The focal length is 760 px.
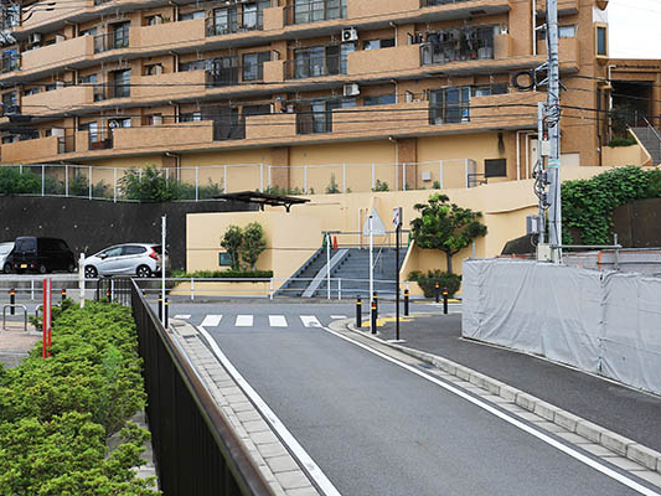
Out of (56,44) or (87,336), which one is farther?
(56,44)

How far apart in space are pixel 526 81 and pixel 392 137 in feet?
26.0

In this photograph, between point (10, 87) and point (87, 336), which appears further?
point (10, 87)

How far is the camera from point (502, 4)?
38.4 meters

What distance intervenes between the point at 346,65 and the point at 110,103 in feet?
52.6

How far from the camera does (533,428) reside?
9511mm

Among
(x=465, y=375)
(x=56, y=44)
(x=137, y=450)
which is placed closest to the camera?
(x=137, y=450)

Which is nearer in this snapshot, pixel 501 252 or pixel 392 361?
pixel 392 361

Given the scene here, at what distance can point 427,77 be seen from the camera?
4079cm

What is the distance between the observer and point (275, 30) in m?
43.9

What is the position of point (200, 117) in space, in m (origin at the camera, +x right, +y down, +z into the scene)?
(-8.04, -8.07, 46.57)

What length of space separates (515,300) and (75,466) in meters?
12.2

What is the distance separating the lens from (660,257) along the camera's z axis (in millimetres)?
23592

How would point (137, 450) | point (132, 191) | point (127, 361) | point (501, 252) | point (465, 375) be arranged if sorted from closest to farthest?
point (137, 450) → point (127, 361) → point (465, 375) → point (501, 252) → point (132, 191)

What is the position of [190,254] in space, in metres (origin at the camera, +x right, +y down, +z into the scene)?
(-6.55, 0.32, 35.26)

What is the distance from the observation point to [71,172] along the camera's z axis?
44.5 metres

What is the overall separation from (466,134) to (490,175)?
274 cm

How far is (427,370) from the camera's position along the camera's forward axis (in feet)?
45.6

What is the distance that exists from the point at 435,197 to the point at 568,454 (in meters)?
26.0

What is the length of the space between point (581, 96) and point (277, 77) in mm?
16795

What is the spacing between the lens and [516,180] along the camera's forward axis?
116 ft

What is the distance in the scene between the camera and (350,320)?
22802 mm

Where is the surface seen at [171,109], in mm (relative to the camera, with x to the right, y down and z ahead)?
(-10015, -8723, 47583)
